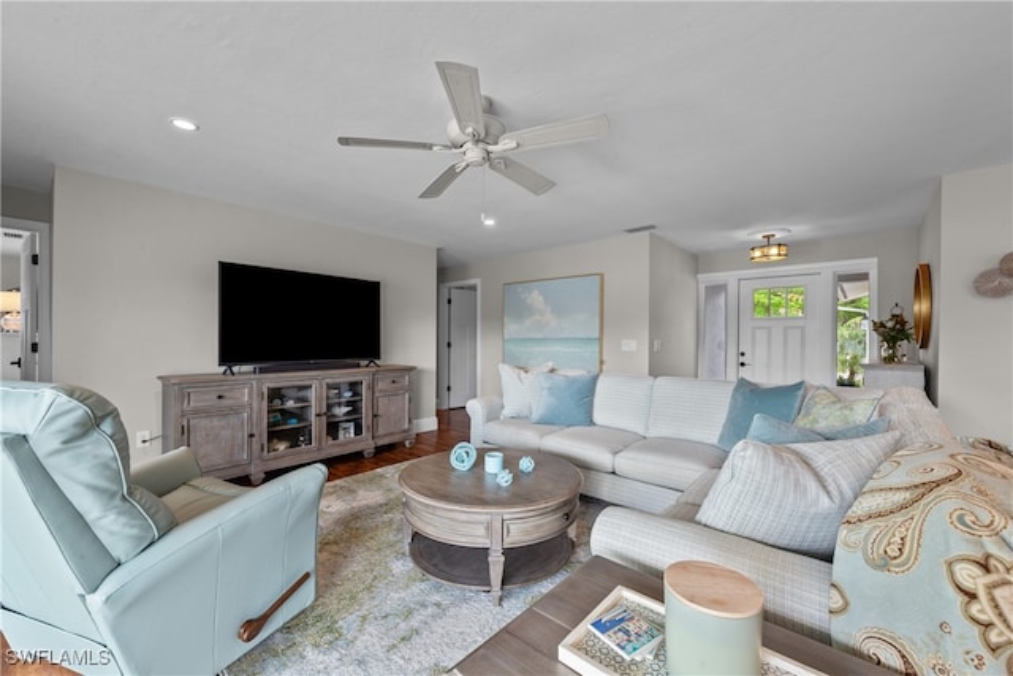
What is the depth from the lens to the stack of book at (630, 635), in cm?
80.8
